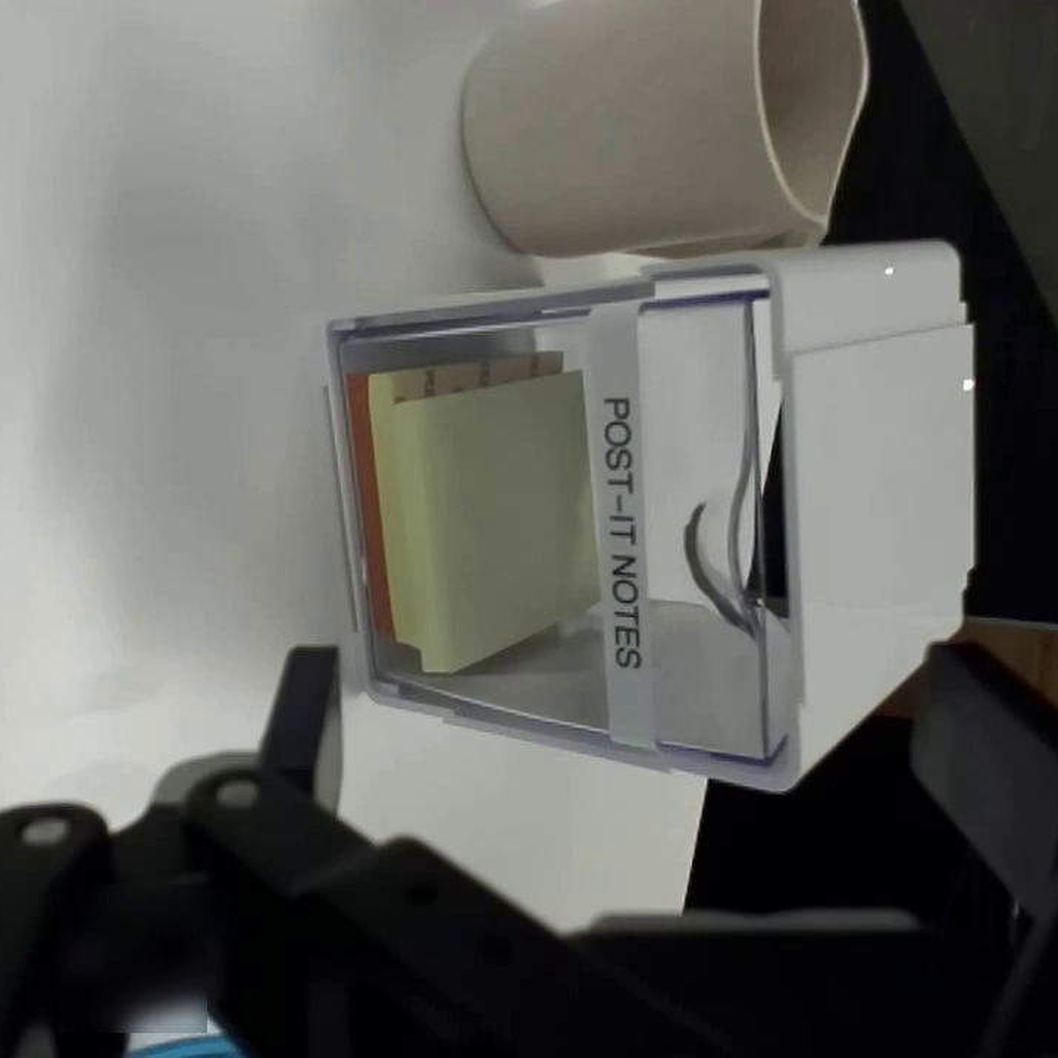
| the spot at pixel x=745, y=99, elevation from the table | 0.10 m |
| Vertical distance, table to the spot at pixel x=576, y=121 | 0.05 m |
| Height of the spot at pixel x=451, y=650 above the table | 0.04 m |
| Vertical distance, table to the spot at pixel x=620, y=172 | 0.06 m |
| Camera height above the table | 0.23 m |
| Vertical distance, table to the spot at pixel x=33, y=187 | 0.00 m |
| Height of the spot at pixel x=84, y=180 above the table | 0.00 m |
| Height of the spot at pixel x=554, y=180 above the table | 0.04 m |
